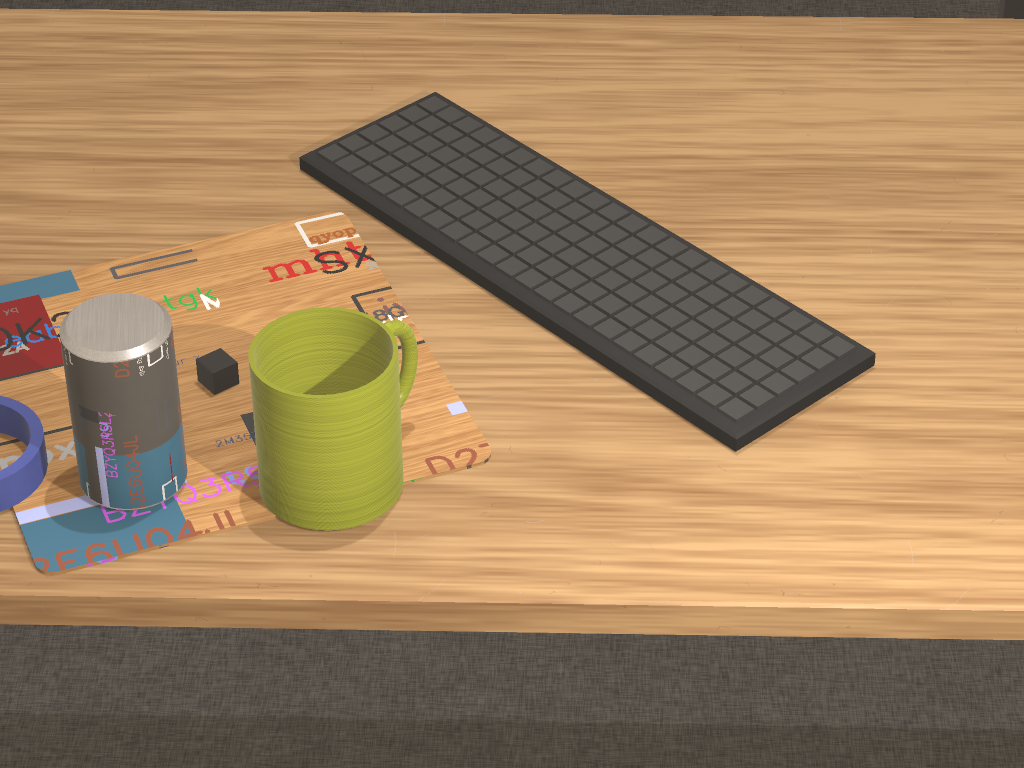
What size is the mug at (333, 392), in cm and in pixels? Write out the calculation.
Physical size ≈ 13.4 cm
Edge pixels: (333, 307), (333, 529)
Size in pixels = 529 − 307 = 222 px
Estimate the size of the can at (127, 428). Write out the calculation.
Physical size ≈ 13.4 cm
Edge pixels: (111, 293), (138, 509)
Size in pixels = √((138 − 111)² + (509 − 293)²) = 218 px
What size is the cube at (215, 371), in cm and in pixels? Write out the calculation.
Physical size ≈ 2.8 cm
Edge pixels: (198, 380), (237, 362)
Size in pixels = √((237 − 198)² + (380 − 362)²) = 43 px
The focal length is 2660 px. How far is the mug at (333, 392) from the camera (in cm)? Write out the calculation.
Distance = focal length × physical size / size in pixels = 2660 × 13.4 / 222 = 160.6 cm
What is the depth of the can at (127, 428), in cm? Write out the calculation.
Distance = focal length × physical size / size in pixels = 2660 × 13.4 / 218 = 163.5 cm
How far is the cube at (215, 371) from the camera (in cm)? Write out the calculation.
Distance = focal length × physical size / size in pixels = 2660 × 2.8 / 43 = 173.2 cm
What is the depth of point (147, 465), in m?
1.599
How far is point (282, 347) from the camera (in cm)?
161.6
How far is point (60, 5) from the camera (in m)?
3.973
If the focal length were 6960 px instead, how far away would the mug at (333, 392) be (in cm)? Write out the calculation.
Distance = focal length × physical size / size in pixels = 6960 × 13.4 / 222 = 420.1 cm
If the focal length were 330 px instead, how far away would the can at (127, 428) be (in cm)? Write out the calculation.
Distance = focal length × physical size / size in pixels = 330 × 13.4 / 218 = 20.3 cm
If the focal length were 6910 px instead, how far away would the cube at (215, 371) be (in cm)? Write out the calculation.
Distance = focal length × physical size / size in pixels = 6910 × 2.8 / 43 = 450.0 cm
